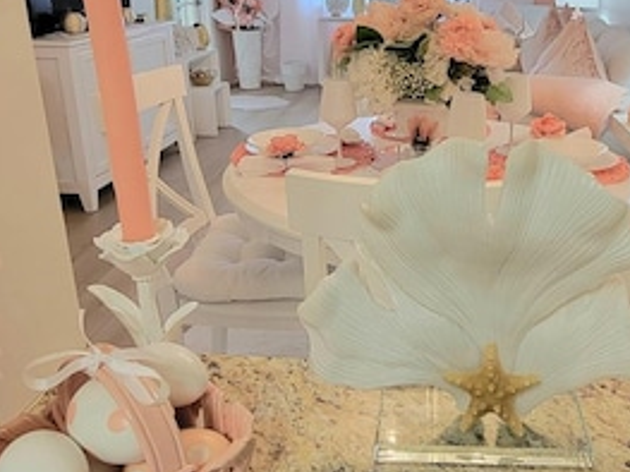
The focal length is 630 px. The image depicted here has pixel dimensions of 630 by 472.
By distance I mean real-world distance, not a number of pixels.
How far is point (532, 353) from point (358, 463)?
18 cm

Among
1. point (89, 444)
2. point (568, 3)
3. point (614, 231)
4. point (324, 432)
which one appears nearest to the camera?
point (614, 231)

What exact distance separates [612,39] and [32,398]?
11.5ft

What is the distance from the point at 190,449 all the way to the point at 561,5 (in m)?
4.80

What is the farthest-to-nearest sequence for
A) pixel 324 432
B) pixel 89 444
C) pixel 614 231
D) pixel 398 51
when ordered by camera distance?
1. pixel 398 51
2. pixel 324 432
3. pixel 89 444
4. pixel 614 231

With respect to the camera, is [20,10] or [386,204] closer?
[386,204]

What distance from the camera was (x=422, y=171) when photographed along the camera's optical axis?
37cm

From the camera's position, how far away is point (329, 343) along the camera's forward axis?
1.45ft

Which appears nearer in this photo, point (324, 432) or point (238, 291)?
point (324, 432)

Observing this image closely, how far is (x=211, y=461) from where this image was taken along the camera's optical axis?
0.47m

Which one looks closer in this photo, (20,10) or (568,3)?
(20,10)

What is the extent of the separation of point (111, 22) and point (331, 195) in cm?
52

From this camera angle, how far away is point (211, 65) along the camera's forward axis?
4.87 metres

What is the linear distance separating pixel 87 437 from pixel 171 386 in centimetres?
6

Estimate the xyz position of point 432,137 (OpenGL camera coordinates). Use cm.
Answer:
(31, 26, -156)

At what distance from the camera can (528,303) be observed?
16.4 inches

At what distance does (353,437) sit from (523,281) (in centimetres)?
23

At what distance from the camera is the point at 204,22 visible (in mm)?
5555

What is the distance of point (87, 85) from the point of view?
10.5ft

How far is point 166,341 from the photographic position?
54 centimetres

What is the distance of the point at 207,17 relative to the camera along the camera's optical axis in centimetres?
560

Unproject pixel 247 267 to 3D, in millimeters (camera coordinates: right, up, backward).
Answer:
(-146, -63, -1608)

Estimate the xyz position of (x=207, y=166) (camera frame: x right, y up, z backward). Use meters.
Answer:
(-0.61, 0.45, -3.91)
